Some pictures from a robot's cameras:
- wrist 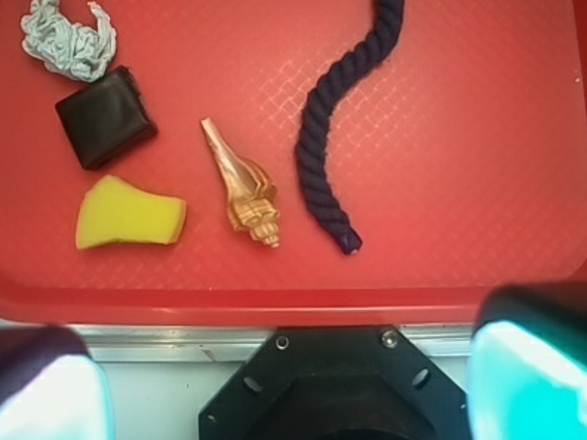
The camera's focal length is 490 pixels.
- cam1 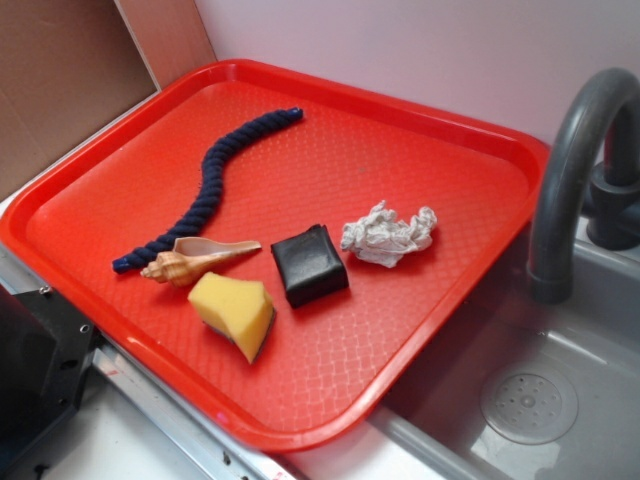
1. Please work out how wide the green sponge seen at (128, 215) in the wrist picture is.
32 millimetres
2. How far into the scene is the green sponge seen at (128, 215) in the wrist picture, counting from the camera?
259 millimetres
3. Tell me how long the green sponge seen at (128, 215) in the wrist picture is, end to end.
58 millimetres
